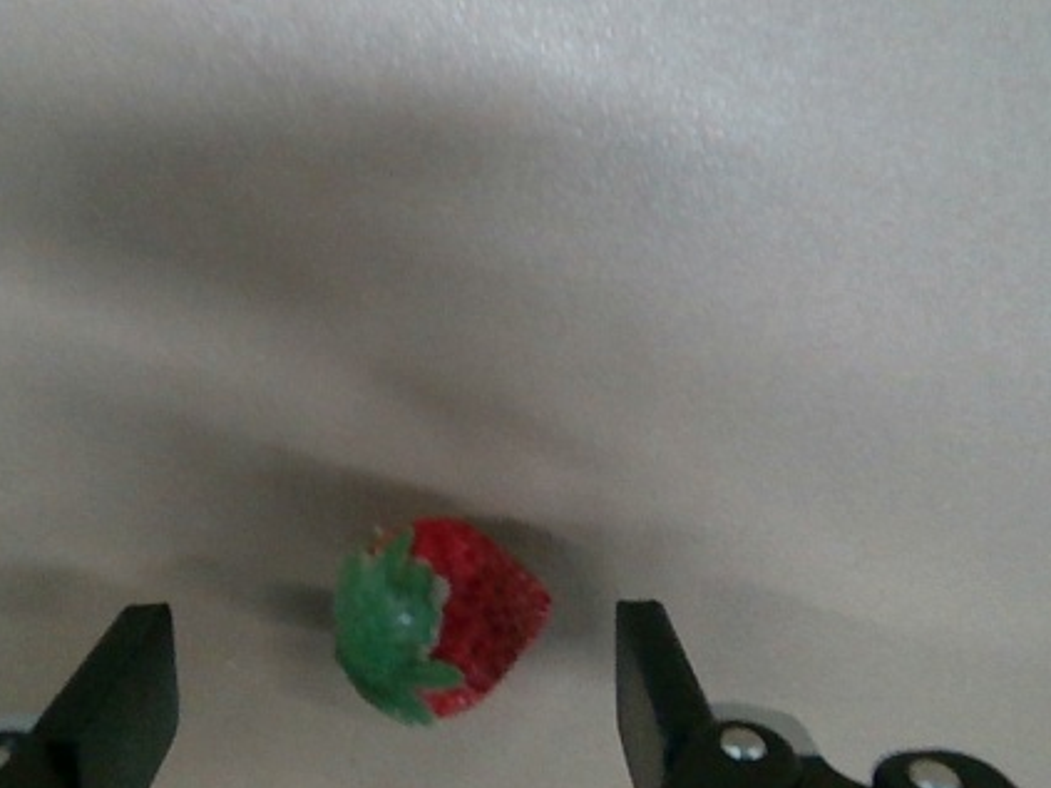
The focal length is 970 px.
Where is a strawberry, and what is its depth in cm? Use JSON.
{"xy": [436, 610], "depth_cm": 14.9}
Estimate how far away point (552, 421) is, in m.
0.17
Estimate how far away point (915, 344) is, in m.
0.17
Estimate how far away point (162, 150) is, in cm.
15.7
